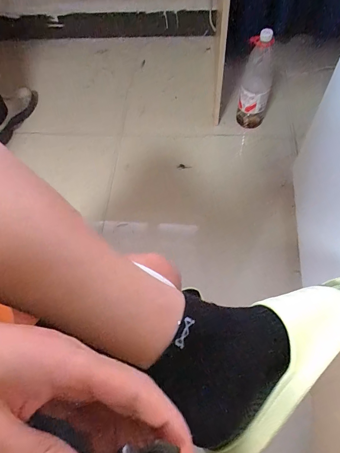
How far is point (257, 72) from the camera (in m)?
0.95
